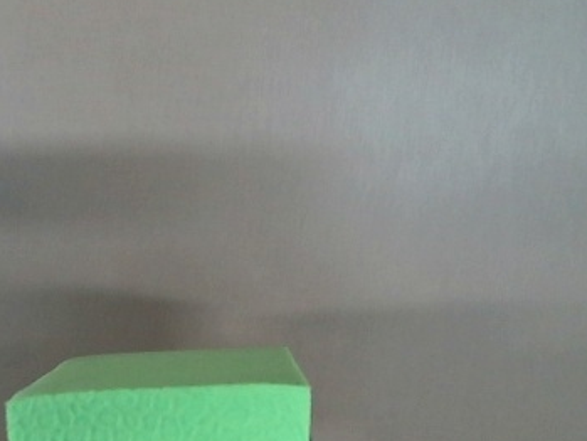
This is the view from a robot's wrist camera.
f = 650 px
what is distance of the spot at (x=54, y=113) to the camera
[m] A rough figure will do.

Around 0.25 meters.

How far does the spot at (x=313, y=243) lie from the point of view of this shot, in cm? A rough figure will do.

Around 26 centimeters.

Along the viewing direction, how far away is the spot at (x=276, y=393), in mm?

Around 126 millimeters.

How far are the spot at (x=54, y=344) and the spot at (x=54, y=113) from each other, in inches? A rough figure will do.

Around 4 inches.

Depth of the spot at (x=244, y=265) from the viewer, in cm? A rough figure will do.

Around 26 centimeters.

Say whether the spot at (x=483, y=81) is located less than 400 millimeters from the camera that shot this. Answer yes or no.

Yes.

